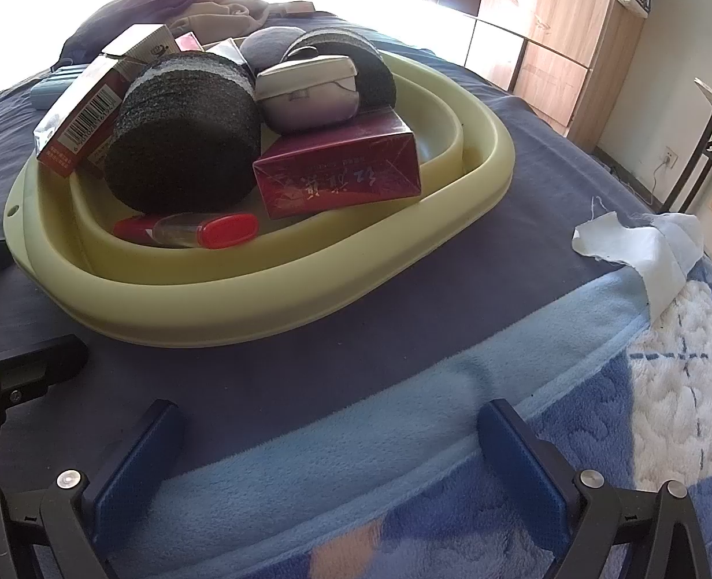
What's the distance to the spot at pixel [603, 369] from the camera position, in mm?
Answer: 115 millimeters
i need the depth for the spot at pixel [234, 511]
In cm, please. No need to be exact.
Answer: 8 centimeters
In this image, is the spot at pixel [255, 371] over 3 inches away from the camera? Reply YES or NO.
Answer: YES
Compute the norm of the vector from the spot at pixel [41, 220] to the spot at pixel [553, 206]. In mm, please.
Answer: 260 millimeters
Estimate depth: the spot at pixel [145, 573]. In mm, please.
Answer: 63 millimeters
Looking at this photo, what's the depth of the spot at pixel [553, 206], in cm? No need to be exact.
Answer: 18 centimeters
